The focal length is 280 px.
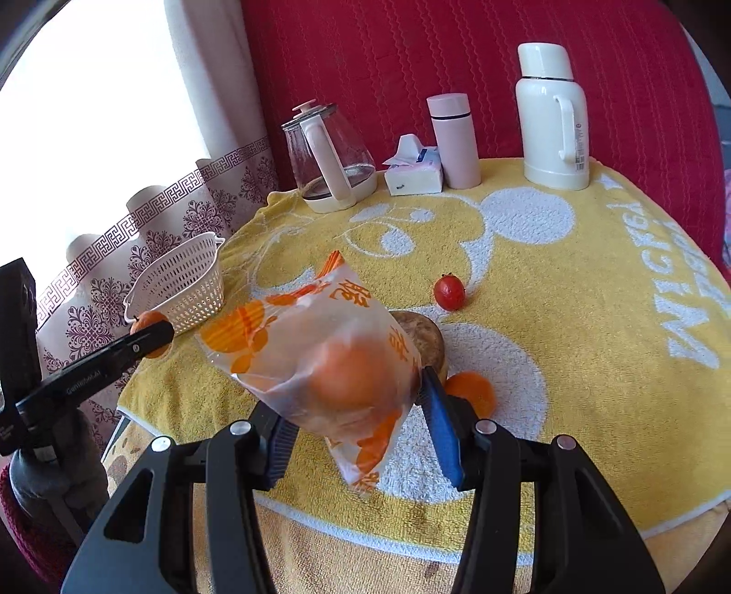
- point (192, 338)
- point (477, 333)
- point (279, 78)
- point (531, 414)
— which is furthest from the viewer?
point (279, 78)

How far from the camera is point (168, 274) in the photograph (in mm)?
392

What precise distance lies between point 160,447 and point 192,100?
3.101 feet

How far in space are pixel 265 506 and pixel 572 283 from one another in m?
0.314

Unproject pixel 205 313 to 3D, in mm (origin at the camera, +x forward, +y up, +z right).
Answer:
(328, -16, -207)

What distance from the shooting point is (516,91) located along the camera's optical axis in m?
0.310

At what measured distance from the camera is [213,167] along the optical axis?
27.85 inches

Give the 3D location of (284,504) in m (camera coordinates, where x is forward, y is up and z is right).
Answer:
(0.147, -0.137, -0.053)

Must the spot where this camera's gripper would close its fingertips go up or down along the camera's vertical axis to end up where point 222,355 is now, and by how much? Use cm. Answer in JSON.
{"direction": "up", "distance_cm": 2.0}

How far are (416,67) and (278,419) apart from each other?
0.911 metres

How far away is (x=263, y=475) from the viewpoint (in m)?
0.064

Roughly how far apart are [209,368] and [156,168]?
0.651m

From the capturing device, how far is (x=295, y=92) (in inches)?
30.19

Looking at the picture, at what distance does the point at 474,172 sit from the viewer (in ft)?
1.320

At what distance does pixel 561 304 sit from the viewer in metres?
0.200

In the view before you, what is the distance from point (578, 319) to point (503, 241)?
0.132 meters

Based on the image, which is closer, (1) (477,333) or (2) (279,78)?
(1) (477,333)

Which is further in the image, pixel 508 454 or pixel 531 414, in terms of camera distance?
pixel 531 414

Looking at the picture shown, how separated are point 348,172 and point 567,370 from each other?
0.469m

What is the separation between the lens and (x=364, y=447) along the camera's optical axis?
0.316 feet

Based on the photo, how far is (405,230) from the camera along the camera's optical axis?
35.1cm

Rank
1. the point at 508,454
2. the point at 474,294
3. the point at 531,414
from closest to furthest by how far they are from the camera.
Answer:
1. the point at 508,454
2. the point at 531,414
3. the point at 474,294

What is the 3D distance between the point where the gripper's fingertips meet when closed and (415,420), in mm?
71

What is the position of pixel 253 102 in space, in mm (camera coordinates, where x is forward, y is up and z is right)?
(801, 747, -413)

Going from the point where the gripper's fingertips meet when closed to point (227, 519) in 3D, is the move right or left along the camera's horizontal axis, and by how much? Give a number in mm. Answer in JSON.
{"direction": "left", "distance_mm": 31}

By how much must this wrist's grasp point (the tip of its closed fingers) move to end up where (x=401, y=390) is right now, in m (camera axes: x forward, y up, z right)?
(-0.026, 0.002, 0.013)

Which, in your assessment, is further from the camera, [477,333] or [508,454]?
[477,333]
